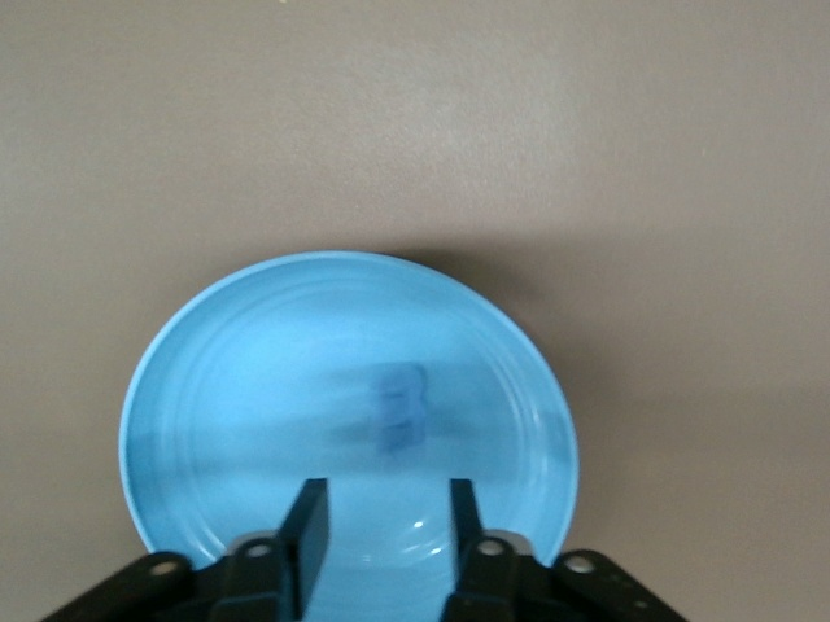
### In tool terms, how much left/right and up/down until the tool tip points at the blue plate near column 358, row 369? Answer in cm.
Left 1.6 centimetres, then up 3.4 centimetres.

### Does the TCP fall short of the blue plate after 2 centimetres along its heading? Write 1 for yes and 0 for no.
1

